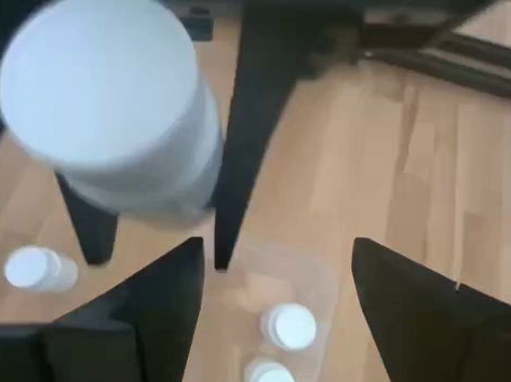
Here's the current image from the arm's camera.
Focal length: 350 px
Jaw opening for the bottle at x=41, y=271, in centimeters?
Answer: 4.0 cm.
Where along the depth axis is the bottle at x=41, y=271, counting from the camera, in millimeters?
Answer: 304 mm.
